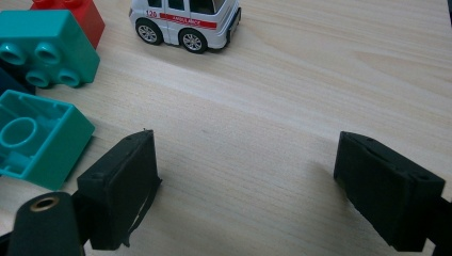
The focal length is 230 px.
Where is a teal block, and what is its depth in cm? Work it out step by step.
Position in the image: (46, 129)
Endpoints: (27, 179), (51, 99)
Span in pixels = sqrt((51 - 27)^2 + (179 - 99)^2) = 84 px
True span: about 3.2 cm
Distance = focal length * true span / span in pixels = 230 * 3.2 / 84 = 8.8 cm
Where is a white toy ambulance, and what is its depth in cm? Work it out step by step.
Position in the image: (192, 24)
Endpoints: (135, 26), (236, 26)
Span in pixels = 236 - 135 = 101 px
True span: about 5.9 cm
Distance = focal length * true span / span in pixels = 230 * 5.9 / 101 = 13.4 cm
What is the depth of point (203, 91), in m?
0.126
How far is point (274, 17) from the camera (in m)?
0.158
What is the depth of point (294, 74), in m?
0.133
